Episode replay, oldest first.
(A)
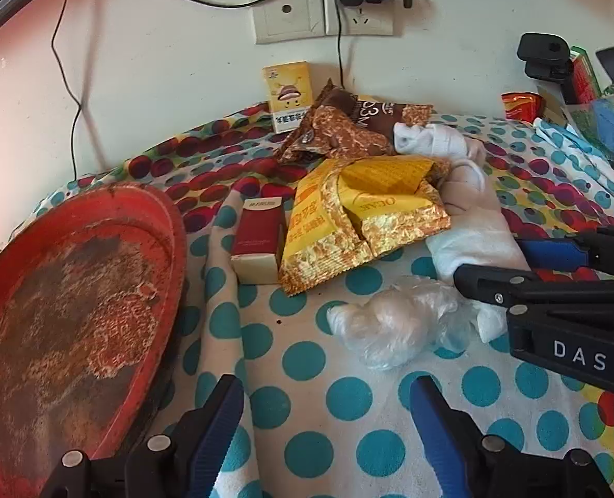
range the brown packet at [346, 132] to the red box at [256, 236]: 0.115 m.
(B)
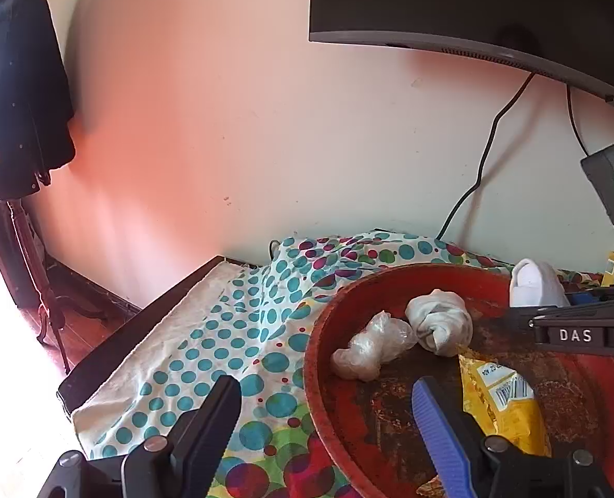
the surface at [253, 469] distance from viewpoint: 0.174 m.
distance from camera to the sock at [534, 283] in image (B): 0.187 m.
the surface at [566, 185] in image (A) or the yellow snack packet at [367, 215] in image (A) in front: The yellow snack packet at [367, 215] in image (A).
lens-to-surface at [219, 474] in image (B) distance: 0.168 m.
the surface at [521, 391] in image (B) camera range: 0.146 m.
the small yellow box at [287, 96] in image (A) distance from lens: 0.316 m.
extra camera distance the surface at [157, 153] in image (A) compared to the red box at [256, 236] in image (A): 0.153 m.
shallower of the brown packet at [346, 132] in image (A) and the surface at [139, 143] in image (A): The brown packet at [346, 132] in image (A).
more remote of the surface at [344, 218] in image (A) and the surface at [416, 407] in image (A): The surface at [344, 218] in image (A).
